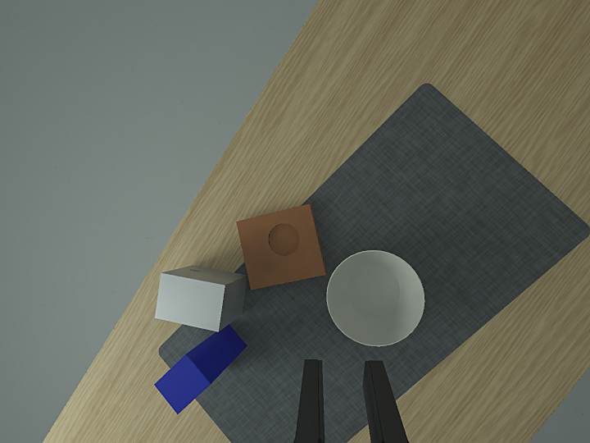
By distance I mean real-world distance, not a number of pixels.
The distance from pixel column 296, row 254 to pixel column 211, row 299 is 14 centimeters.
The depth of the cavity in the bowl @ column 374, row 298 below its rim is 5 centimeters.
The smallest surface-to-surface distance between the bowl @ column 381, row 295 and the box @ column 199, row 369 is 15 centimeters.
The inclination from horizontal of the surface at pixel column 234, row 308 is 90 deg.
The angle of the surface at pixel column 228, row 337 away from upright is 0 deg.
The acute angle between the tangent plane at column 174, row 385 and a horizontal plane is 0 deg.
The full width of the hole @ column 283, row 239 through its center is 5 centimeters.
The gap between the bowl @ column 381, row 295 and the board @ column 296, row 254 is 2 centimeters.
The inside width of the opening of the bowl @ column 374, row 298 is 12 centimeters.
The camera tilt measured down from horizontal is 79 deg.
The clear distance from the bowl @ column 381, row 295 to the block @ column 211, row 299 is 13 centimeters.
